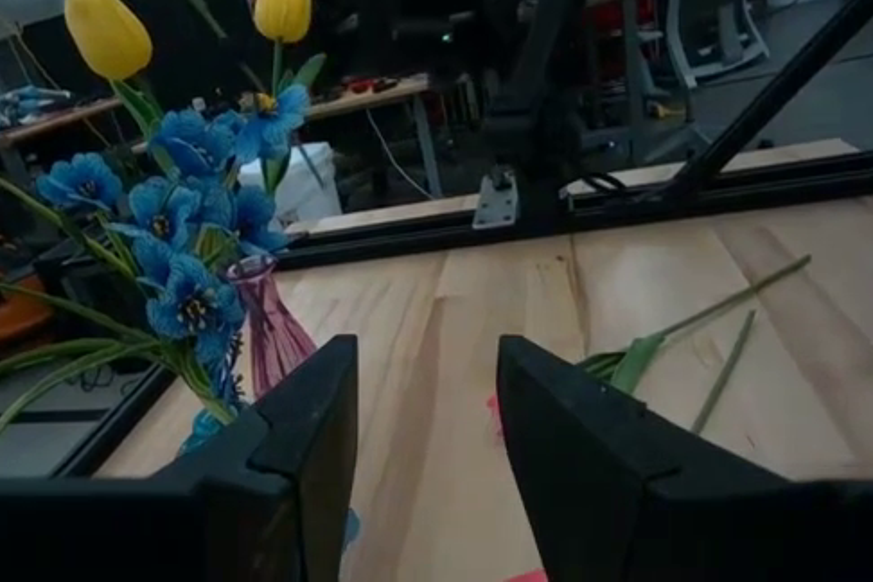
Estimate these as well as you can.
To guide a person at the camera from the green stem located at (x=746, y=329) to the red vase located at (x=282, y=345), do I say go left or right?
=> left
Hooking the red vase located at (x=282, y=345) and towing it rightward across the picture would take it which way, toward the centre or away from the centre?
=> toward the centre
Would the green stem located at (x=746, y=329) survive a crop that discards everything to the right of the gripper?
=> no
